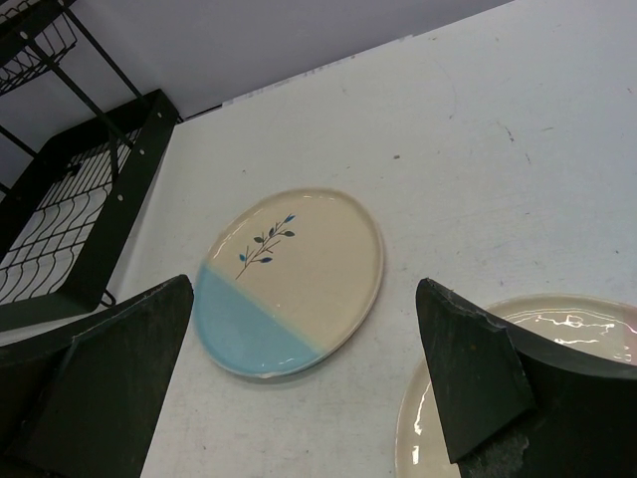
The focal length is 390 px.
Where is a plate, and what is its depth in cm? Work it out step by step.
Location: (289, 281)
Edges: (213, 357), (363, 207)
Size in the image = √((363 − 213)² + (357 − 207)²) = 212 px
Physical size ≈ 20.4 cm
Distance from the camera = focal length × physical size / size in the image = 390 × 20.4 / 212 = 37.5 cm
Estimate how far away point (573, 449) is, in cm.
6.1
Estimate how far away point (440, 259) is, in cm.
33.8
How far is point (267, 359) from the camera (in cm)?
34.3
